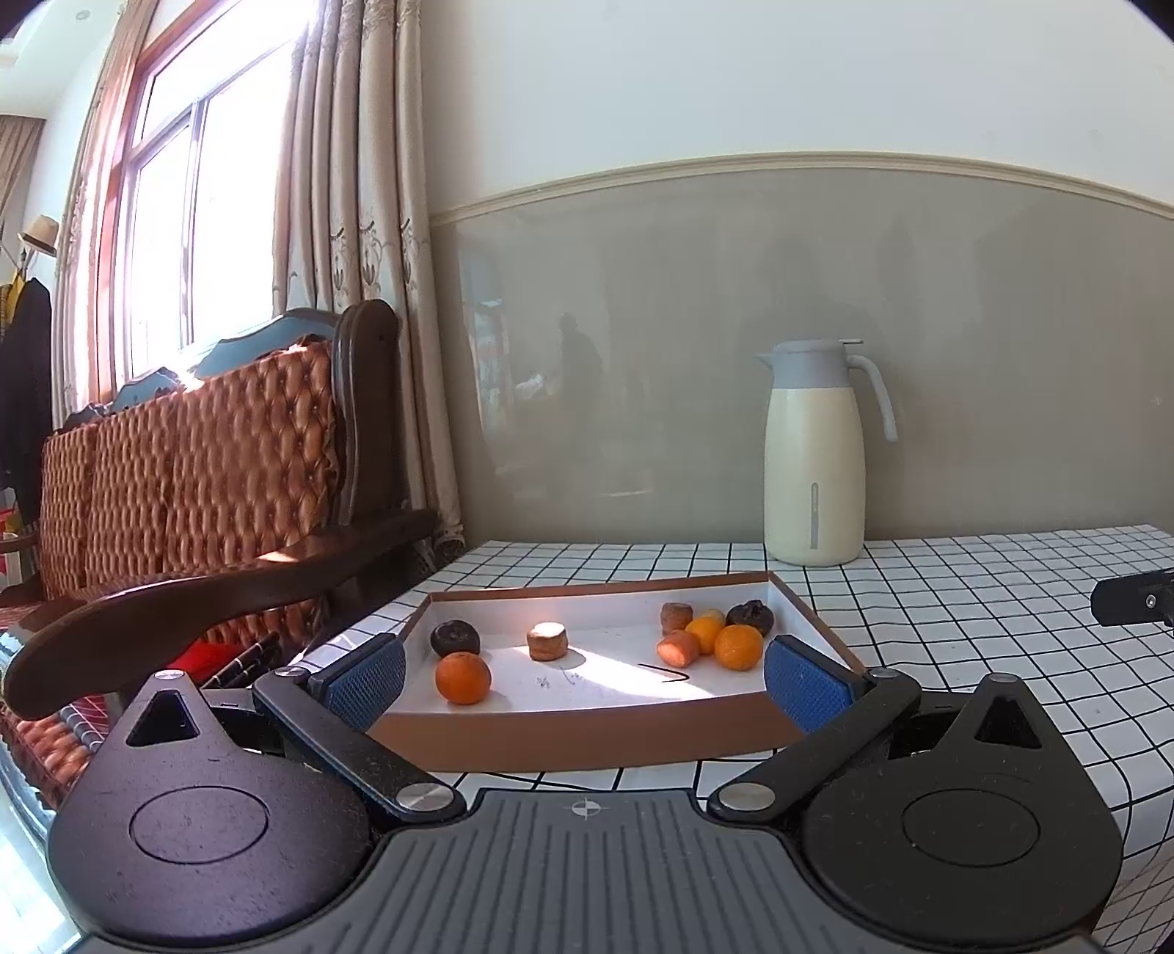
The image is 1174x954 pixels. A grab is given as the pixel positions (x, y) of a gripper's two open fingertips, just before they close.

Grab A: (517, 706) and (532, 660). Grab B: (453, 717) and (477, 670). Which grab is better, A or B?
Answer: B

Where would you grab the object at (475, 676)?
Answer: [[428, 699], [500, 681]]

